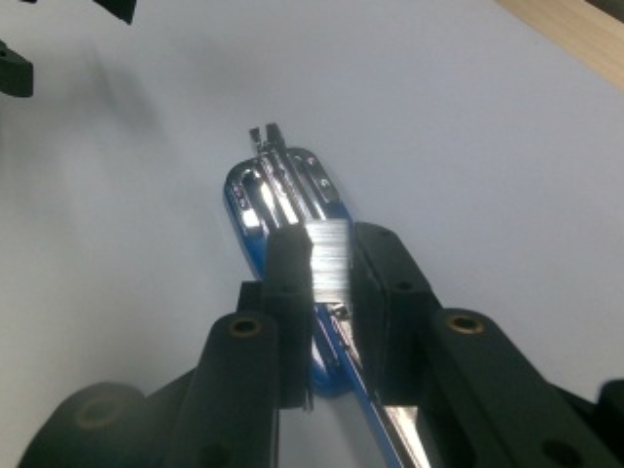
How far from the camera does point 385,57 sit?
317 millimetres

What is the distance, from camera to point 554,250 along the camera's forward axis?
21.8 cm

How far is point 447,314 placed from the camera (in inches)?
2.86

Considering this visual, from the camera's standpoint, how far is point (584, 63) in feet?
1.002

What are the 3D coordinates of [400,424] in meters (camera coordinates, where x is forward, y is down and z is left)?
(0.127, 0.057, -0.026)

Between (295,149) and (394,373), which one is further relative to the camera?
(295,149)

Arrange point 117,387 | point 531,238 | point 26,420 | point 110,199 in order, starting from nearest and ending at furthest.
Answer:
point 117,387 → point 26,420 → point 531,238 → point 110,199

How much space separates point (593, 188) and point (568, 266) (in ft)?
0.190

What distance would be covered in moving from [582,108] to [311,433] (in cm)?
26.0

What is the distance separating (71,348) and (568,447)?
20.4 cm

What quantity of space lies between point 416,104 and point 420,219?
97mm

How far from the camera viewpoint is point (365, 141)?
0.267 m

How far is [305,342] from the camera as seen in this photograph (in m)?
0.077

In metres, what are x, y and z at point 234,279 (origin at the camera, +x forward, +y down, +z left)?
(0.212, 0.023, 0.039)

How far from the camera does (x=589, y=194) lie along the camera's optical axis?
23.8 centimetres

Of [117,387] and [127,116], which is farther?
[127,116]

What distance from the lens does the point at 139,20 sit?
36.1cm

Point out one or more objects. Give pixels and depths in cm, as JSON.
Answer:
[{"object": "stapler", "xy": [275, 195], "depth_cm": 21.1}]
